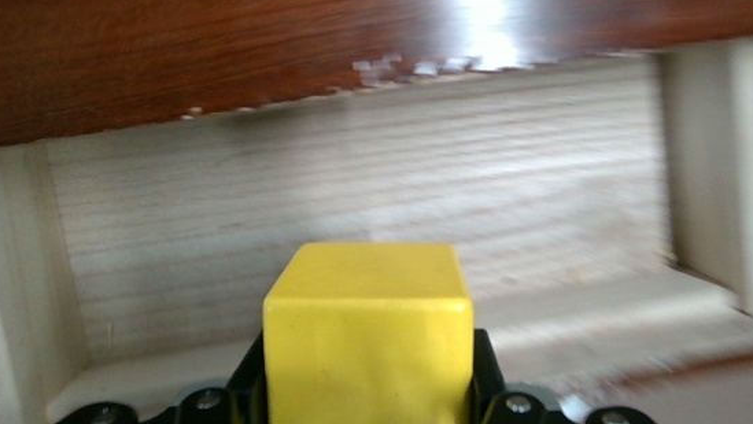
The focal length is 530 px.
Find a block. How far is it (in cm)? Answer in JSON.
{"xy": [369, 323], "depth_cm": 12.5}
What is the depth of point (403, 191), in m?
0.261
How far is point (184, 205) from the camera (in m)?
0.251
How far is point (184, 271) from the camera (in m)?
0.253
